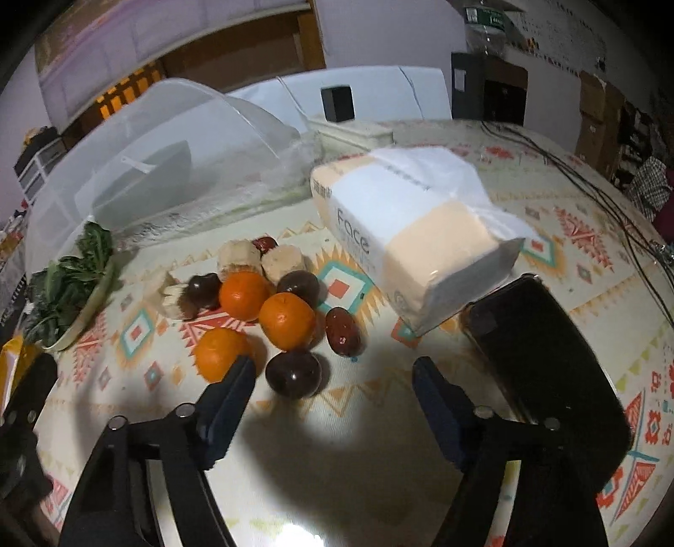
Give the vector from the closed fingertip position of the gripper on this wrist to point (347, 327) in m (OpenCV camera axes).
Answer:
(0.007, -0.017, 0.010)

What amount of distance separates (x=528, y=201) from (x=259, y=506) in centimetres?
36.1

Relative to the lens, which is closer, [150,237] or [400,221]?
[400,221]

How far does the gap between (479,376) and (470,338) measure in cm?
2.5

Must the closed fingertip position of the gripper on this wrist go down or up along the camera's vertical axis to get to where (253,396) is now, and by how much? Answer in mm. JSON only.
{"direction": "down", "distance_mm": 26}

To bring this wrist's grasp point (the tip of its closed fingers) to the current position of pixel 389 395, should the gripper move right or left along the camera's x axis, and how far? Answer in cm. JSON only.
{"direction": "right", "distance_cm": 2.9}

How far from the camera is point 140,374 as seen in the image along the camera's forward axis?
15.5 centimetres

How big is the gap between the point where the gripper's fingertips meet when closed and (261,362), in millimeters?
51

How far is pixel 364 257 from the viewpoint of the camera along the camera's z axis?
15.9 cm

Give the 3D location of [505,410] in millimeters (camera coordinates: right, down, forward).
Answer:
(95, 66, 108)

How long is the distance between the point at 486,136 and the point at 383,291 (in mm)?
440

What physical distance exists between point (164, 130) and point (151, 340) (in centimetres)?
26.7

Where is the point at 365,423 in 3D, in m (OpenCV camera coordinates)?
(0.017, 0.069, 0.121)

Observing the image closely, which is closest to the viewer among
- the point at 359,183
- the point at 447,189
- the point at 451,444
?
the point at 451,444

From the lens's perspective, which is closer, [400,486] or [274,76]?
[400,486]

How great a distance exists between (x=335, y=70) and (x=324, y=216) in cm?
64.7

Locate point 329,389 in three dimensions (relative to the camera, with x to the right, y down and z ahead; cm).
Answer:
(-0.2, 5.4, 13.6)

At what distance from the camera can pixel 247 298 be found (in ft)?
0.510

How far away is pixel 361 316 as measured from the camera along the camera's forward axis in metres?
0.163

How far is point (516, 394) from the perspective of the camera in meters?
0.103

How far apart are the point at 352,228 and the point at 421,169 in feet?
0.213

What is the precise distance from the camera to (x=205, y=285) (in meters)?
0.169

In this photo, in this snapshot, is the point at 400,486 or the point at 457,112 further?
the point at 457,112

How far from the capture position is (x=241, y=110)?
8.41 inches

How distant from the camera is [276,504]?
9.7 centimetres

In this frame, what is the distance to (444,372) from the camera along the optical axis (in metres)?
0.131

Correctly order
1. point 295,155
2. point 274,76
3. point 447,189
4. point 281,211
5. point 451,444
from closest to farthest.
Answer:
point 451,444 → point 447,189 → point 295,155 → point 281,211 → point 274,76
